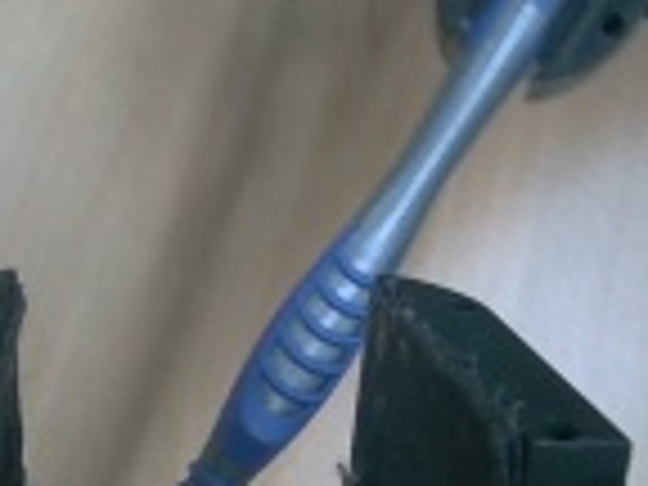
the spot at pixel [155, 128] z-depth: 25.9 cm.
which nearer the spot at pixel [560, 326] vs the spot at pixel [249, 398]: The spot at pixel [249, 398].
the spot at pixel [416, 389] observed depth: 9.5 cm.
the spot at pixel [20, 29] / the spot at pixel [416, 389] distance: 20.7 cm.
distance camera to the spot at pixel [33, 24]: 26.6 cm.
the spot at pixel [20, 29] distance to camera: 26.5 cm.
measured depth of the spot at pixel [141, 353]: 23.3 cm.
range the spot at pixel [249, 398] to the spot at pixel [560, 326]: 13.6 cm.
